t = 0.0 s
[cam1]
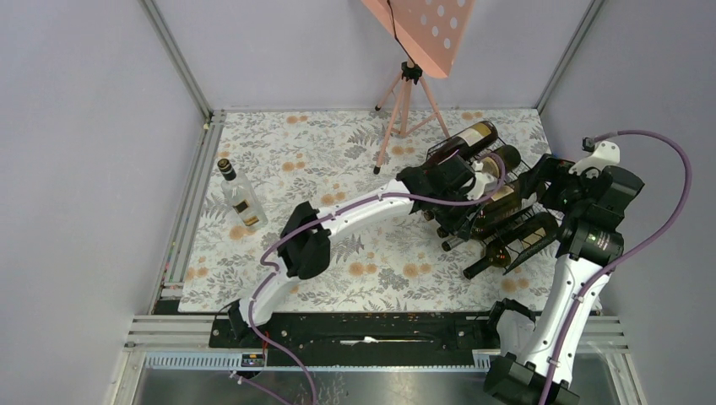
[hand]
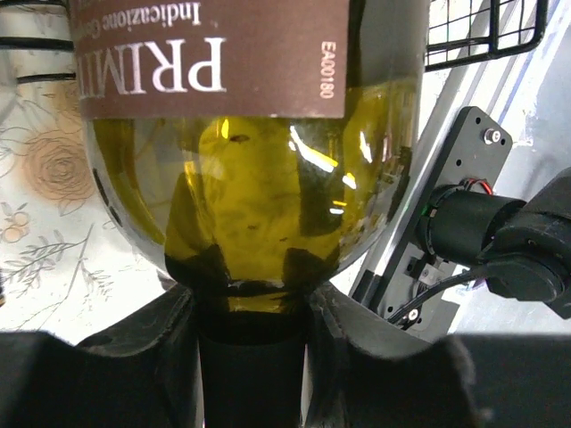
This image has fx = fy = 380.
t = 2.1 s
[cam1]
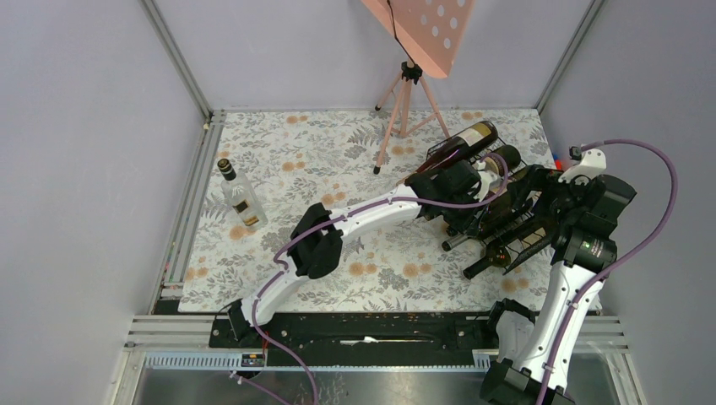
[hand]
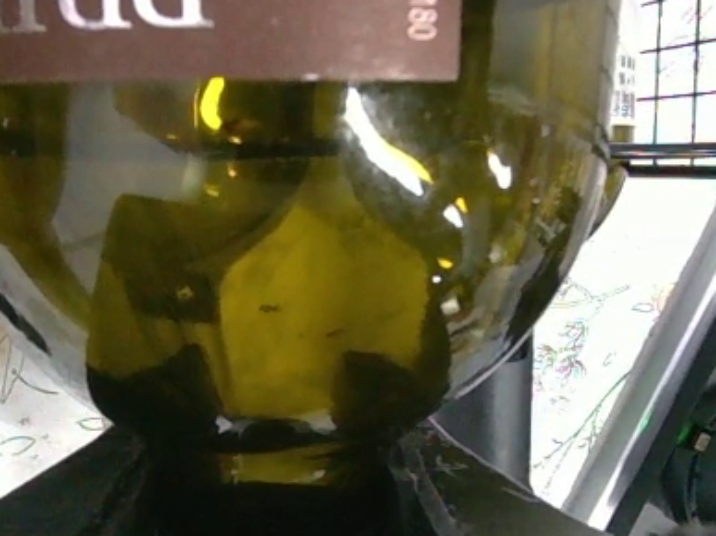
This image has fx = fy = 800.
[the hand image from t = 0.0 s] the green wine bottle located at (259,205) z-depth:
6.5 cm
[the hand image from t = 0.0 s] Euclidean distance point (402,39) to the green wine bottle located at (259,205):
3.8 cm
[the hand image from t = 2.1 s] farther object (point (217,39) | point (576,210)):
point (576,210)
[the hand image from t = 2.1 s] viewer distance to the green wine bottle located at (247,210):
6.5 cm
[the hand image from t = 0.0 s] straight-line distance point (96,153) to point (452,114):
33.4 cm
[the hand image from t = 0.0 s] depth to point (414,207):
33.9 cm
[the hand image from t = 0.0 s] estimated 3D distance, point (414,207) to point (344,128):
29.4 cm
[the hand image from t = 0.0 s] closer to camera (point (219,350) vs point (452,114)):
point (219,350)
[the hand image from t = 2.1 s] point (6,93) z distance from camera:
6.3 cm
